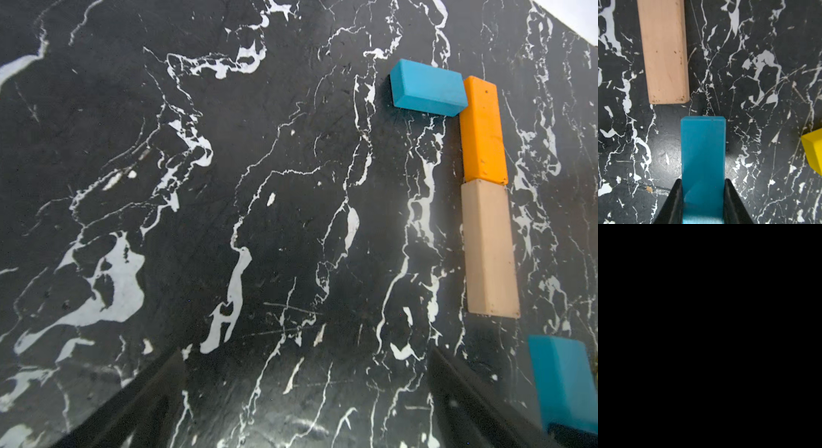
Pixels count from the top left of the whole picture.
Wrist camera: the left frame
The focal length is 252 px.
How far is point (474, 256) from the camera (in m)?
0.176
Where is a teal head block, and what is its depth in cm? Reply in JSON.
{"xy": [427, 88], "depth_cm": 19.1}
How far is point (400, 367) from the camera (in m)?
0.151
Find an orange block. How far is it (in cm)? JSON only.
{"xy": [483, 129], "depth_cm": 20.0}
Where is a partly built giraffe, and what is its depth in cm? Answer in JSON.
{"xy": [484, 186], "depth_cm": 18.5}
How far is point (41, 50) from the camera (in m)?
0.133
